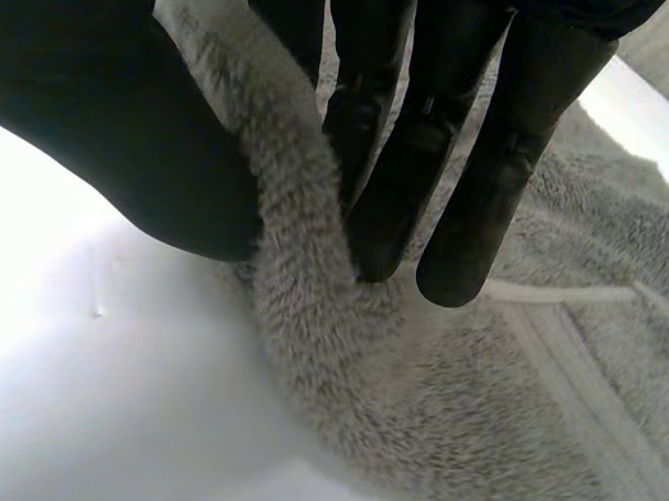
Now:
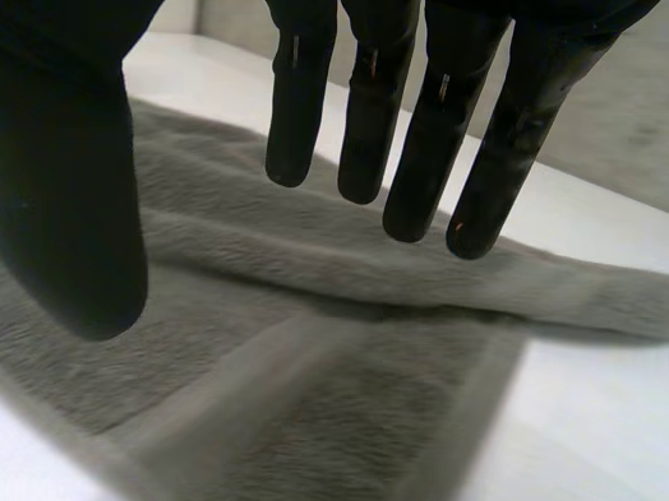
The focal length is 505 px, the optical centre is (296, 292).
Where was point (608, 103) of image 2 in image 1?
out of view
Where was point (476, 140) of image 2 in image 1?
[629, 72]
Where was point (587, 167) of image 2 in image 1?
out of view
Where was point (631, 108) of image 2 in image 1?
out of view
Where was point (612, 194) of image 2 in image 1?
out of view
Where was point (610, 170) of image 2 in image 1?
out of view
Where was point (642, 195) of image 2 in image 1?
out of view
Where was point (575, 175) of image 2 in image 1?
out of view
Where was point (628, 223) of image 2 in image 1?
out of view
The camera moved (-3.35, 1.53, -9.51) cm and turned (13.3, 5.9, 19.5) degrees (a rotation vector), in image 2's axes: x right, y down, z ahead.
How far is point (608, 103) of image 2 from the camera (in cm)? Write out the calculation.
Same point in image 1: out of view, so can't triangulate
Depth ≈ 61.3 cm
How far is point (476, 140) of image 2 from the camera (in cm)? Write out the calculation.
Same point in image 1: (629, 72)
Lens distortion: small
Without the rotation = (629, 72) rotated by (-13.3, -5.9, -19.5) degrees = (475, 131)
Parallax in y = 131 - 140 = -9 px, too small to triangulate
Depth ≈ 70.7 cm
